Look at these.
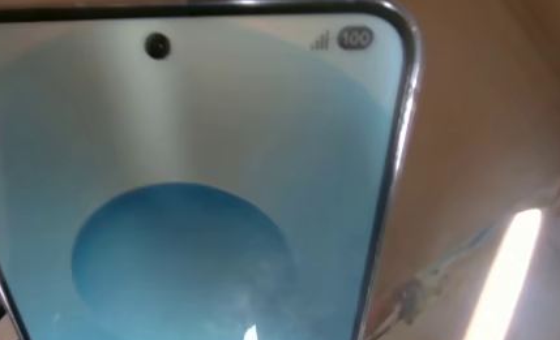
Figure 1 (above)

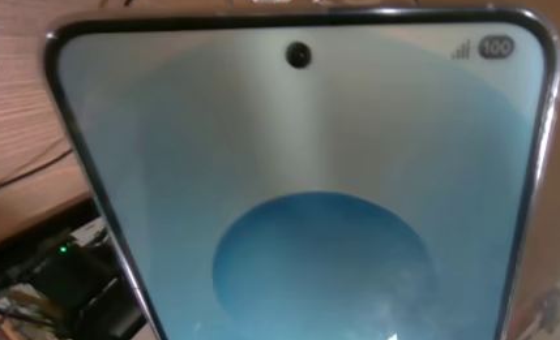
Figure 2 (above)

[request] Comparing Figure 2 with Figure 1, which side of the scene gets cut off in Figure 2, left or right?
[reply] Right
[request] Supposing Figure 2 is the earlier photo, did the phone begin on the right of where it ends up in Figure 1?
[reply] Yes
